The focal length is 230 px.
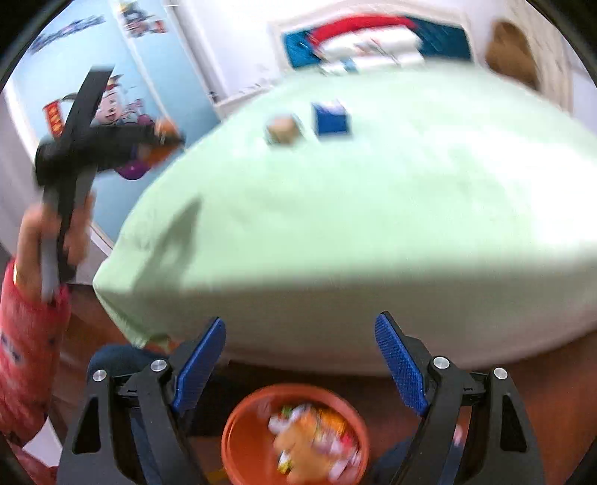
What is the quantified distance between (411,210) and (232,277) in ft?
0.53

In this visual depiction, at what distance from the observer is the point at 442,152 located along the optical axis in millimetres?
217

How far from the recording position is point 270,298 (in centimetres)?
18.5

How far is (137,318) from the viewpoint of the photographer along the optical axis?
34.6cm

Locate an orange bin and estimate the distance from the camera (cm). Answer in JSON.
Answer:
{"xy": [239, 429], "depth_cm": 31.8}

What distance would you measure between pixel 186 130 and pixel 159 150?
1616 mm

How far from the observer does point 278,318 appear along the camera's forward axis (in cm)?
21.3

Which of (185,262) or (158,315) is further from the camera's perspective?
(158,315)

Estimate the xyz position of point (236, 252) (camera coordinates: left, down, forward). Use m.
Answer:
(0.060, -0.006, 0.208)

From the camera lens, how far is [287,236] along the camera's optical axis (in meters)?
0.20

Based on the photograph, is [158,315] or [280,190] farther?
[158,315]

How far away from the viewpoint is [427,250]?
14.4cm

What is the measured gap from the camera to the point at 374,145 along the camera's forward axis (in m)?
0.26

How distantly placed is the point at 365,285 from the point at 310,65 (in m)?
2.01

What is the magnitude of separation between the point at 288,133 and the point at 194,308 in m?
0.28

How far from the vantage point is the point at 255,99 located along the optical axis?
0.90 meters

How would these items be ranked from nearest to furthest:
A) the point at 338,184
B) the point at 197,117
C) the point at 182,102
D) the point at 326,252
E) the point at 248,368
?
the point at 326,252
the point at 338,184
the point at 248,368
the point at 182,102
the point at 197,117

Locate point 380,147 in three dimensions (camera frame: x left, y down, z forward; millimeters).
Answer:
(-102, -142, 257)
